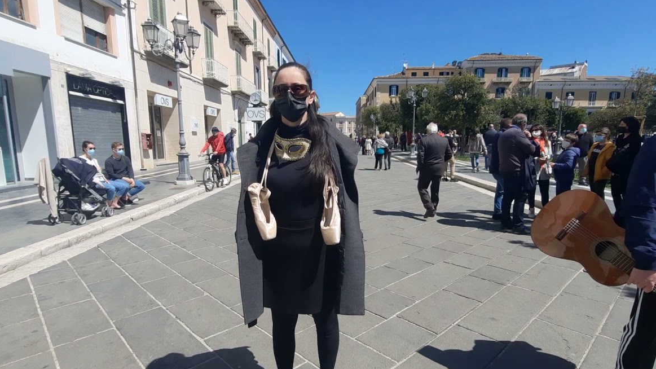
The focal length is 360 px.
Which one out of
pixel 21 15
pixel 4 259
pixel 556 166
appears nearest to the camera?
pixel 4 259

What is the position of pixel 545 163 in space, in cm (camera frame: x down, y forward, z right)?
(-36, 599, 374)

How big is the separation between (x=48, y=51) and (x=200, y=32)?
386 inches

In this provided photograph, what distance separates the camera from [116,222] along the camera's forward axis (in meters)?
6.04

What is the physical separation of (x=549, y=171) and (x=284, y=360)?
5.87m

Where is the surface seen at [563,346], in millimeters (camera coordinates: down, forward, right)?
(1132, 2410, 1653)

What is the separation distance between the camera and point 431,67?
6481cm

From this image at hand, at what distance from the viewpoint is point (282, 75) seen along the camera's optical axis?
1730 mm

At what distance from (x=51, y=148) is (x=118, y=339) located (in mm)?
10823

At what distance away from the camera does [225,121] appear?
23.9m

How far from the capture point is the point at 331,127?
1.85m

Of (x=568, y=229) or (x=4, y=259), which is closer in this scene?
(x=568, y=229)

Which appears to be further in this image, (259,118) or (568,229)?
(259,118)

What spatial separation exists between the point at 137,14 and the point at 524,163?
50.4 ft

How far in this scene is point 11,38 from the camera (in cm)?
958

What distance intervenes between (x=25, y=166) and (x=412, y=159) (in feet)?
62.3

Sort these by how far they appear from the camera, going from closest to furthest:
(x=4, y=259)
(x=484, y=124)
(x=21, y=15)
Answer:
(x=4, y=259), (x=21, y=15), (x=484, y=124)

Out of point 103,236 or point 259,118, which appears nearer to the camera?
point 103,236

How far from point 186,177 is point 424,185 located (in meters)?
7.22

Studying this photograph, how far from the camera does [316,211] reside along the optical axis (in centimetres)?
173

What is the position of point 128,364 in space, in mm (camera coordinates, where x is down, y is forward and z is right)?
(1179, 2351, -1302)

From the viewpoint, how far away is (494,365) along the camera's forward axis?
2.23 metres

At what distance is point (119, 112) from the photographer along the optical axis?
13.7 meters
